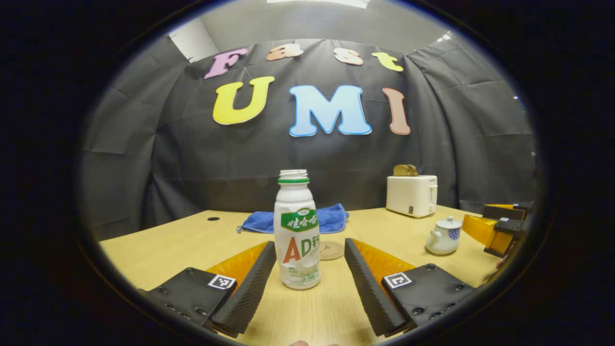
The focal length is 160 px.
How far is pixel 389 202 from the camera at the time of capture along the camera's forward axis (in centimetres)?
65.6

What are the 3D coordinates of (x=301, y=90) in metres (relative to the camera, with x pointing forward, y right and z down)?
(0.676, -0.047, -0.490)

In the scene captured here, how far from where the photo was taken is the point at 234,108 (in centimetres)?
66.0

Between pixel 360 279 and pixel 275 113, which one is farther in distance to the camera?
pixel 275 113

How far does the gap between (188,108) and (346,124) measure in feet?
3.062

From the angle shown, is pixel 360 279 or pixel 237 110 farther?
pixel 237 110

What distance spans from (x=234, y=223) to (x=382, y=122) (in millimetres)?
886

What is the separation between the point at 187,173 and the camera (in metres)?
0.661

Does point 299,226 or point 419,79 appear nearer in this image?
point 299,226

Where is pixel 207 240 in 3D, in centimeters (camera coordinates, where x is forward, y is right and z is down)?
(34.4, -30.4, 21.5)

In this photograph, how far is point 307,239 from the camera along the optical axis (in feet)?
0.579

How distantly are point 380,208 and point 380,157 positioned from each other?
0.296m

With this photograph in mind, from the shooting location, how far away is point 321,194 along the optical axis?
717 millimetres

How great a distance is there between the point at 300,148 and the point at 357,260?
0.636 m

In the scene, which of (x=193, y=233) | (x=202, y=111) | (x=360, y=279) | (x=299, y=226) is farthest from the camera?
(x=202, y=111)

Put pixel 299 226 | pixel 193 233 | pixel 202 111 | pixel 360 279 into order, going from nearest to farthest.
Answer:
pixel 360 279 → pixel 299 226 → pixel 193 233 → pixel 202 111

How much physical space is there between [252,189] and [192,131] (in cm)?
53.0

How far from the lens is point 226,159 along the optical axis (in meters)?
0.675

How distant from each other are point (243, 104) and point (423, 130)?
1050mm

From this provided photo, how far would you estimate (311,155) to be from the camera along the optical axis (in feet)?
2.302

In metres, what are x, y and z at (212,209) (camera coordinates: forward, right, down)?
(0.688, -0.520, 0.200)

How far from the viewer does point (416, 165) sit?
74.7 centimetres

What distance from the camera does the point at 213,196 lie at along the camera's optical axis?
68.3 cm
